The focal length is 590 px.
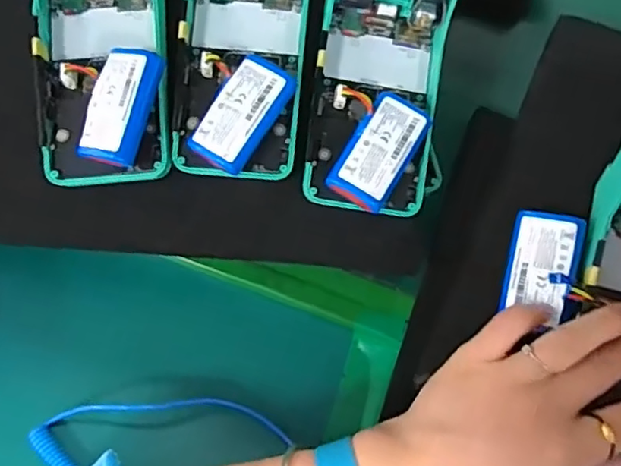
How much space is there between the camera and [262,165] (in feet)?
1.170

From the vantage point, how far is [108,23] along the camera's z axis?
14.75 inches

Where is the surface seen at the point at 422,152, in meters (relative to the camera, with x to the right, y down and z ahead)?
(0.069, -0.050, 0.363)

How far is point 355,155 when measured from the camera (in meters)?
0.339

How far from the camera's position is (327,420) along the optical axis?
387mm

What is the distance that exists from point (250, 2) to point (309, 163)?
0.114 m

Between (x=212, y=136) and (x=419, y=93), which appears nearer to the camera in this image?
(x=212, y=136)

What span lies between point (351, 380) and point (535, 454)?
14.0cm

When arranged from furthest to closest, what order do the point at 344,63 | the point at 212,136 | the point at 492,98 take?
the point at 492,98
the point at 344,63
the point at 212,136

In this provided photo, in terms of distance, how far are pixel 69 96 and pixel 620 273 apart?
33.8 cm

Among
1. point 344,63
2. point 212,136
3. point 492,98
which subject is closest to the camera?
point 212,136

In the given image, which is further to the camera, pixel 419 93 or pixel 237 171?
pixel 419 93

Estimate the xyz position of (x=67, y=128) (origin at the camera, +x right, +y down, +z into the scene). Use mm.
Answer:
(-148, -64, 357)

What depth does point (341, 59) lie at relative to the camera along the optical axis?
372mm

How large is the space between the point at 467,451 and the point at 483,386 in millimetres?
33

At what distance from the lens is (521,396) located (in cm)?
28.9

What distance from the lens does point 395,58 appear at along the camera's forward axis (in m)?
0.375

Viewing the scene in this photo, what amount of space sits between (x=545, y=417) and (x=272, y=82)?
0.752 feet

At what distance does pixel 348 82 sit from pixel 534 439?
0.230 m

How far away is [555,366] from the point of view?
28.9 centimetres

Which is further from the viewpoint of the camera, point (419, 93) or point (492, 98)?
point (492, 98)

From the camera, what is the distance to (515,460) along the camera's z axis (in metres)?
0.280

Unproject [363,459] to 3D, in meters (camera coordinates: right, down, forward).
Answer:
(0.027, 0.116, 0.300)
